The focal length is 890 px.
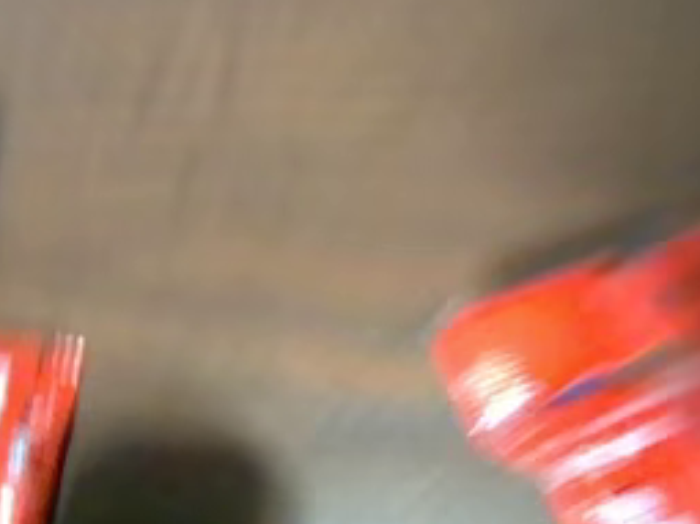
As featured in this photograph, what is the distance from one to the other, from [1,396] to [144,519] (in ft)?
0.16

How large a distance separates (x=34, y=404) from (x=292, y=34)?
0.12m

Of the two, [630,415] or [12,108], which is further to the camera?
[12,108]

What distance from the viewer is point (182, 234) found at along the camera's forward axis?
241 mm

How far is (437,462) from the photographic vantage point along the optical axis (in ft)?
0.69

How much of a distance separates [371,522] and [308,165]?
0.297 feet

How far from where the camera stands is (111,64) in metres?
0.25

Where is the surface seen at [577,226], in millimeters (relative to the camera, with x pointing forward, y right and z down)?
(209, 55, -9)

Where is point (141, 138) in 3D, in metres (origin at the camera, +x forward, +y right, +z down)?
(0.248, -0.054, -0.033)

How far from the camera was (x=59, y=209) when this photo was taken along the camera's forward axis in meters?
0.25

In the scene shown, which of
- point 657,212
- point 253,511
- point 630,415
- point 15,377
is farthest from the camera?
point 15,377

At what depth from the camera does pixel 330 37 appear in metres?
0.24

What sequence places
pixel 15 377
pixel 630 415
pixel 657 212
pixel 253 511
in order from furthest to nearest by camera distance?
pixel 15 377, pixel 253 511, pixel 657 212, pixel 630 415

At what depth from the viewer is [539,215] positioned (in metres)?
0.21

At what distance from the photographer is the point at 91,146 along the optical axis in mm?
252

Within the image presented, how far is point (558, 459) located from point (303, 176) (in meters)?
0.10

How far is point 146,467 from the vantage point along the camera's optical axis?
234 millimetres

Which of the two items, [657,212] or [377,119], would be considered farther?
[377,119]

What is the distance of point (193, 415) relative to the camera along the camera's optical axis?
0.763ft

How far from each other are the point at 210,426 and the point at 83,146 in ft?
0.27

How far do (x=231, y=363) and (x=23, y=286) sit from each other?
6.3cm

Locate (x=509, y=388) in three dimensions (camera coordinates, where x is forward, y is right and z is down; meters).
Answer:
(0.194, 0.036, 0.028)

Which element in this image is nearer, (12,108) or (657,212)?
(657,212)
